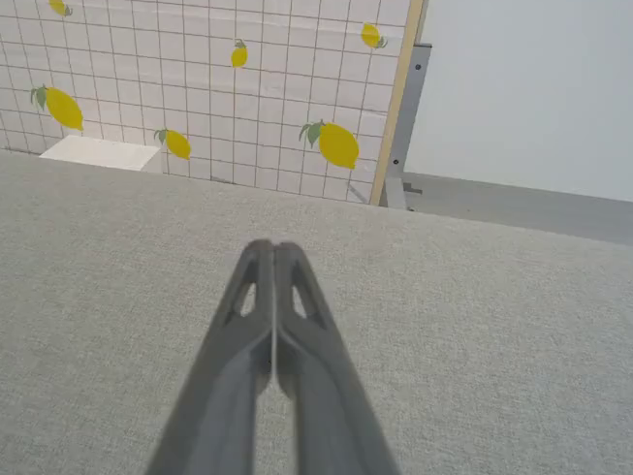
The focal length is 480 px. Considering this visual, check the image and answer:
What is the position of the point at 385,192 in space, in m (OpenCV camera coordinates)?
(0.147, -0.099, 1.057)

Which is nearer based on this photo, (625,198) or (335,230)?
(335,230)

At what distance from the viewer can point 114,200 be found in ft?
1.355

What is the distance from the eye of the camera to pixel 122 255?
34.5 centimetres

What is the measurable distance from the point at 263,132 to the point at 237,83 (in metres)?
0.110

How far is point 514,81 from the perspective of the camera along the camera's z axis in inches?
41.04

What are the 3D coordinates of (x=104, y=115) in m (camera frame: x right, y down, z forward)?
(-0.458, -0.263, 0.972)

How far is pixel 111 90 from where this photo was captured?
93.4cm

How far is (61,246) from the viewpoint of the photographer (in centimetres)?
34.4

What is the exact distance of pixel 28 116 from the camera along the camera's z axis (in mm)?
990

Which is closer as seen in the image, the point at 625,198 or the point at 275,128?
the point at 275,128

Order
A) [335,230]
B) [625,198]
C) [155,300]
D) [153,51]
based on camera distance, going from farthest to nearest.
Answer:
[625,198], [153,51], [335,230], [155,300]

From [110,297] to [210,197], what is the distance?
15.8cm

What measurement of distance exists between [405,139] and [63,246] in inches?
35.43

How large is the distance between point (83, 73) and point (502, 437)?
975 millimetres

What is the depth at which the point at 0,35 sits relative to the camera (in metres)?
0.884

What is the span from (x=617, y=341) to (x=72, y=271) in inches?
14.97

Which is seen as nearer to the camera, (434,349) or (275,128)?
(434,349)

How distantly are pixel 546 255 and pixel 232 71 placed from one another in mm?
669

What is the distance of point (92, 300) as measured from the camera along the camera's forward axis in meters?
0.303

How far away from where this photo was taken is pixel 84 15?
0.849 meters

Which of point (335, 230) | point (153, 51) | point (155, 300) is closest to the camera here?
point (155, 300)

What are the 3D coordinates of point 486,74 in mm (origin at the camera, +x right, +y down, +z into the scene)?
(357, -347, 1037)
